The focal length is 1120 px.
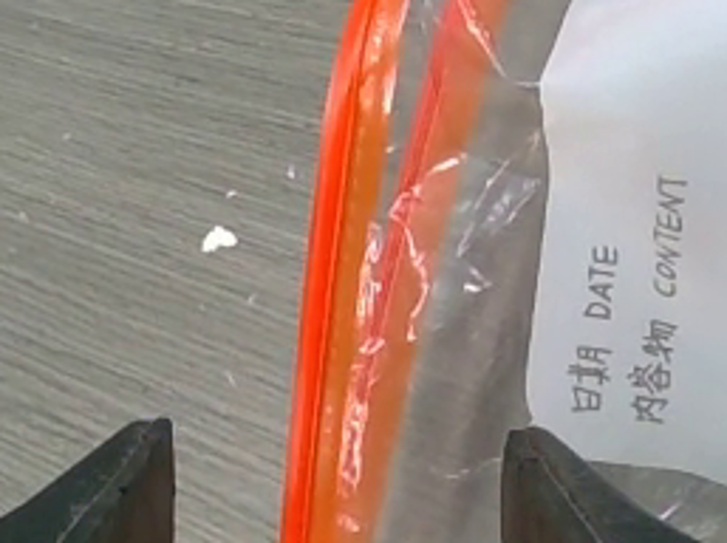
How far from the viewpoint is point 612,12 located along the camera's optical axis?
176 mm

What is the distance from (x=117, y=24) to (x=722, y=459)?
218 mm

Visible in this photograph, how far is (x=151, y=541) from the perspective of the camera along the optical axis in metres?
0.132

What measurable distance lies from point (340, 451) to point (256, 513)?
0.092 metres

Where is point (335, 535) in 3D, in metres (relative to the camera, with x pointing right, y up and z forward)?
(-0.005, -0.050, 0.207)

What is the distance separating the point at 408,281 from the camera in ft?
0.637

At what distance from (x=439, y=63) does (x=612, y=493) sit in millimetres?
89

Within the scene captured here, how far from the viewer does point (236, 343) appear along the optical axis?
0.293m

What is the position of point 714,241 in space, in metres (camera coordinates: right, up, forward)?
(0.055, 0.005, 0.176)

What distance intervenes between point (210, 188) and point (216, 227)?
0.011 meters

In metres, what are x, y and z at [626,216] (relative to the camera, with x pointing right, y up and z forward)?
(0.042, 0.009, 0.179)

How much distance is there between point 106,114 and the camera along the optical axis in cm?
32.2

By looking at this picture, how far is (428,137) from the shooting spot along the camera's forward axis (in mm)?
186

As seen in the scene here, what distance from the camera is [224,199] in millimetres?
300

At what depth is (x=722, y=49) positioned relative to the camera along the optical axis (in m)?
0.165

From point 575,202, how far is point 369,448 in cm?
5.8

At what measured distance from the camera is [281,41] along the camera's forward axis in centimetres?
29.9

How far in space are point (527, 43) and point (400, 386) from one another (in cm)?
6.4
